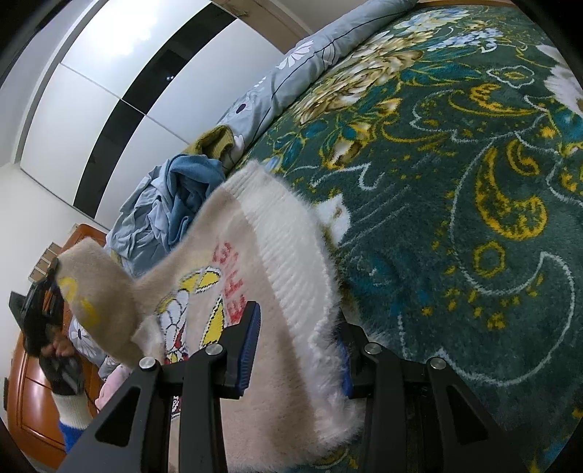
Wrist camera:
Quick one: depth of the spot at pixel 372,324?
=> 104 millimeters
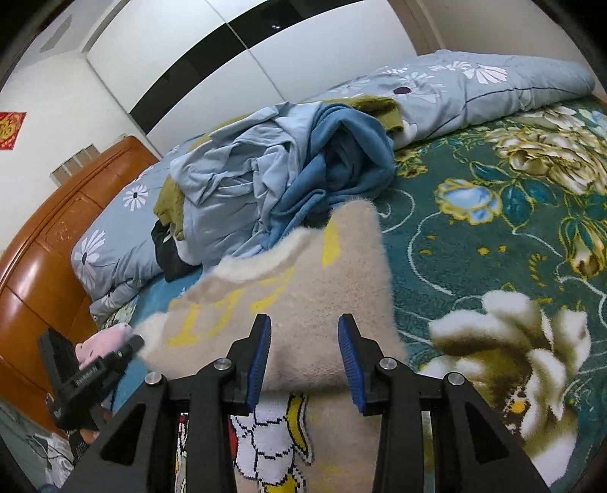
Quick one: depth of the spot at pixel 437,349?
=> 134 millimeters
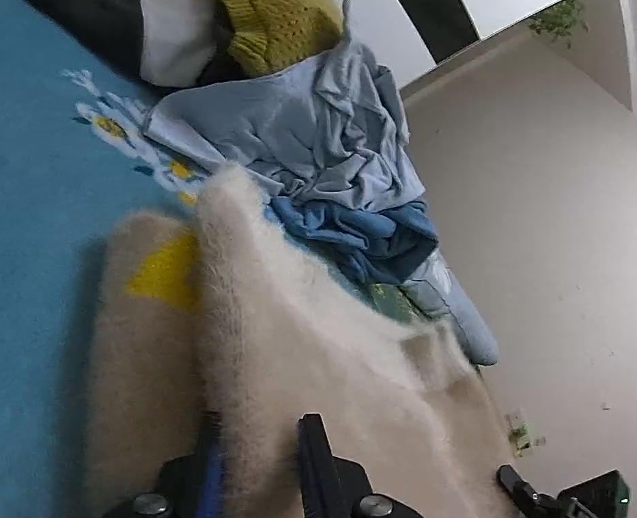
Quick one: depth of the spot at pixel 458,137?
=> 2895 millimeters
